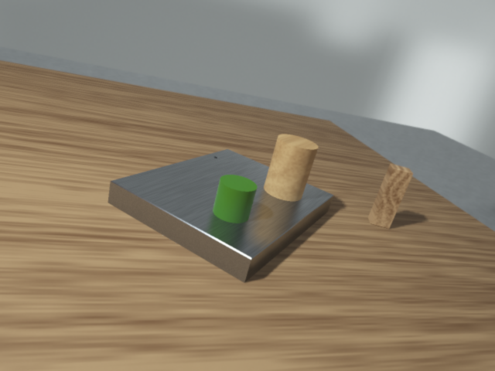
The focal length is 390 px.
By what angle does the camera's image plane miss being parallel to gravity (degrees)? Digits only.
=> 23
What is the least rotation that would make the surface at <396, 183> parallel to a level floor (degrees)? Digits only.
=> 90
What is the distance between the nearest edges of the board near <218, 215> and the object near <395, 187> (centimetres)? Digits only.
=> 4.1
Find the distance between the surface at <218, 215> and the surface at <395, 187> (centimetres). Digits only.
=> 17.6
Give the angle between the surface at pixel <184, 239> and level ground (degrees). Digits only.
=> 90
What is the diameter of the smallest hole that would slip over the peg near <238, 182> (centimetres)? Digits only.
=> 2.7
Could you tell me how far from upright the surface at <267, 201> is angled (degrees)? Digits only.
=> 90
